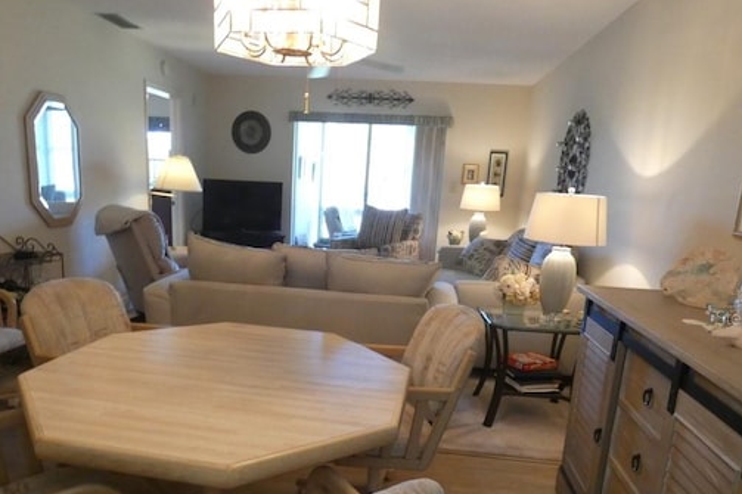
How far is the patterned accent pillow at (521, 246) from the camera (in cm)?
447.3
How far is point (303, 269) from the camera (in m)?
3.02
